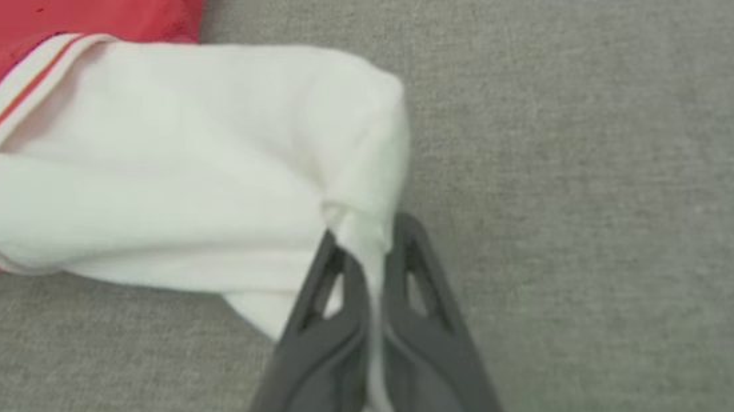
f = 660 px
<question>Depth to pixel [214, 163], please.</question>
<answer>approx. 128 mm</answer>
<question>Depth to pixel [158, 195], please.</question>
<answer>approx. 128 mm</answer>
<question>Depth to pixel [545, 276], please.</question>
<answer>approx. 147 mm</answer>
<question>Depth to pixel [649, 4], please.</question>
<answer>approx. 192 mm</answer>
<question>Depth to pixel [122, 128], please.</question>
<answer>approx. 137 mm</answer>
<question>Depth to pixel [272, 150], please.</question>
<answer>approx. 125 mm</answer>
